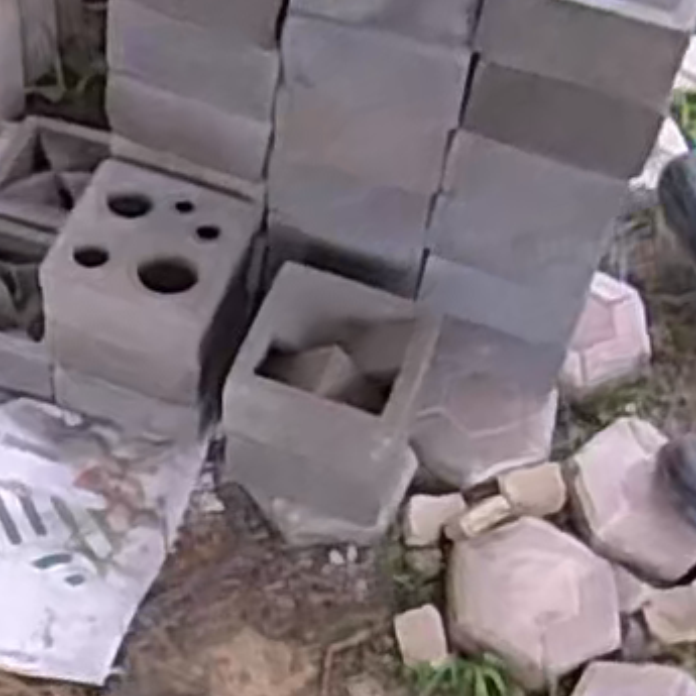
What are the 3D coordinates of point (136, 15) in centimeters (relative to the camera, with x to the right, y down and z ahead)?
(-23.1, -36.0, 144.4)

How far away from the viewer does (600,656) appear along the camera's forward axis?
61.22 inches

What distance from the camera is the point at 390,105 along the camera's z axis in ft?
4.833

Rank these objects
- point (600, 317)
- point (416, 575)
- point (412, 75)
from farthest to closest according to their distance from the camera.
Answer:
1. point (600, 317)
2. point (416, 575)
3. point (412, 75)

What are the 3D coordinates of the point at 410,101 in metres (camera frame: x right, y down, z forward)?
(0.066, -0.266, 1.463)

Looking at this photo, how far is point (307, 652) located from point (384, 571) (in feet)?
0.461

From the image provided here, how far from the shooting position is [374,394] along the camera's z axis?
1502 mm

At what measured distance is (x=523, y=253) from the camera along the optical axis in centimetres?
155.7

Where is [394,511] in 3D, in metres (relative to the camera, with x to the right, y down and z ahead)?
(0.058, 0.206, 1.654)

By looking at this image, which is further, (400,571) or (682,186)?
(682,186)

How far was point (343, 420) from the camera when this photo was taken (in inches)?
61.29

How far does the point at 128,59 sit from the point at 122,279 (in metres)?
0.247

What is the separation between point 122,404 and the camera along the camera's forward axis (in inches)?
66.59

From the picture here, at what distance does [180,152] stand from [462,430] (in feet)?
1.646

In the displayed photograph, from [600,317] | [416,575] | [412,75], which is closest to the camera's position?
[412,75]

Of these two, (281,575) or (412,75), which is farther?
(281,575)

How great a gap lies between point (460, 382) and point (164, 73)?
550mm

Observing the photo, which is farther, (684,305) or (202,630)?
(684,305)

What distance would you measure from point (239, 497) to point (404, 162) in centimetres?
46.9

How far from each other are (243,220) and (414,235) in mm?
210

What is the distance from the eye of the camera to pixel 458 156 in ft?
4.908

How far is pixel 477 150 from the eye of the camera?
1.476m

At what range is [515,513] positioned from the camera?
168.0 cm
